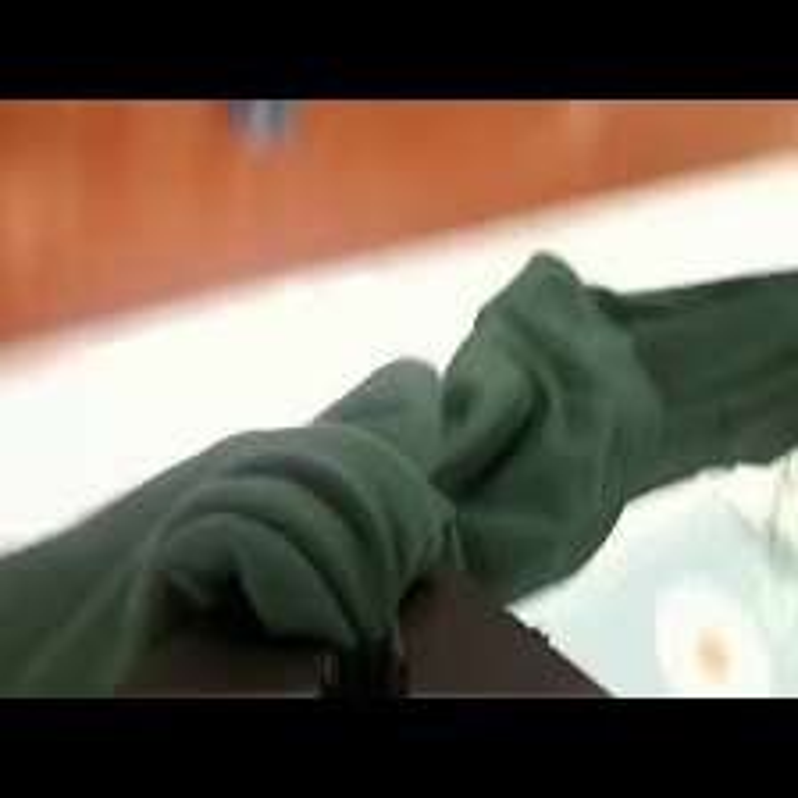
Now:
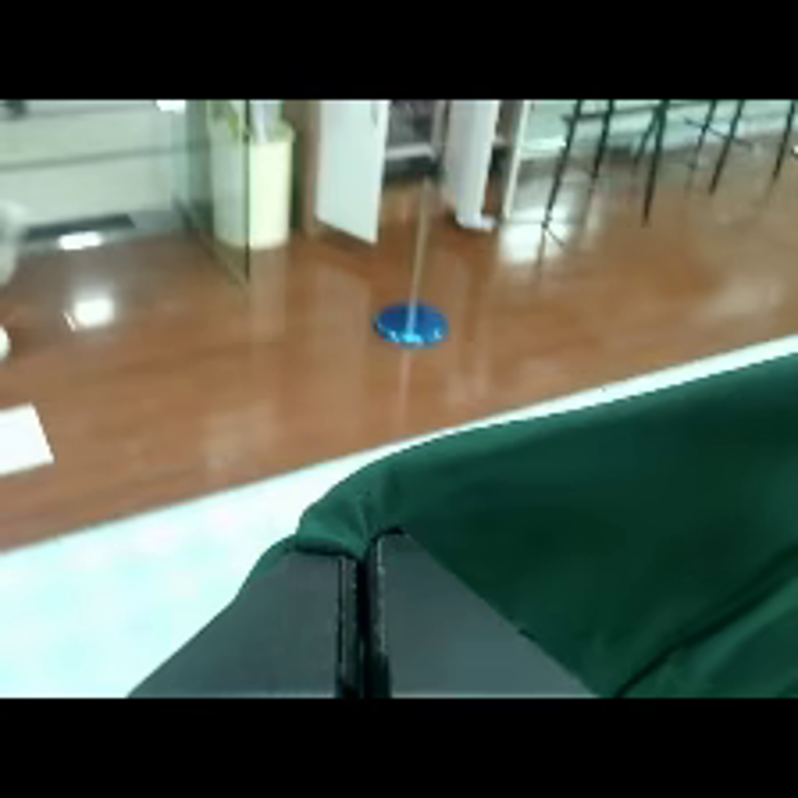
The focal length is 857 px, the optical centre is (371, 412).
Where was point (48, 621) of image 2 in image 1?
out of view
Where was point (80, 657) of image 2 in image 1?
out of view
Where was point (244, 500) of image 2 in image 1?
[110, 374]
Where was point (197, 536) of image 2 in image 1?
[52, 421]
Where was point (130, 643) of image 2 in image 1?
out of view
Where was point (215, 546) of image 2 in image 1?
[77, 436]
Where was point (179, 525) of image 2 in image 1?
[27, 405]
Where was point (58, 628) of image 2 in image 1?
out of view
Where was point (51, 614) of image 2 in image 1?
out of view
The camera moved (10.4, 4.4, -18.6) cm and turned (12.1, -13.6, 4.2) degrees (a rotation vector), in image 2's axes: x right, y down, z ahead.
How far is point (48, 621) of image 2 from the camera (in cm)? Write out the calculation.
Same point in image 1: out of view, so can't triangulate
Depth by eye ≈ 83.9 cm
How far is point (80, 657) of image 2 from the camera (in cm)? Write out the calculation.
Same point in image 1: out of view, so can't triangulate
Depth by eye ≈ 81.1 cm
